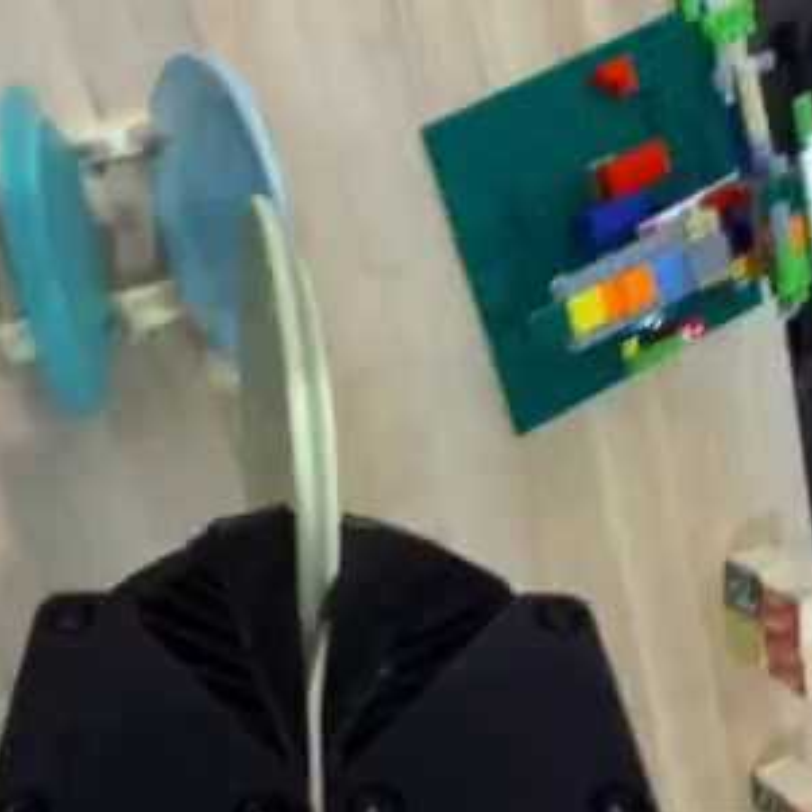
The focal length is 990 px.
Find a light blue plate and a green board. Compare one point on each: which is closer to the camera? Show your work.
Light blue plate: pixel (219, 171), depth ≈ 33.8 cm
Green board: pixel (519, 147), depth ≈ 46.0 cm
Depths: 33.8 < 46.0
Closer: light blue plate
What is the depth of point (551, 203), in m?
0.472
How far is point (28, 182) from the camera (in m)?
0.297
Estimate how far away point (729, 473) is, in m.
0.561
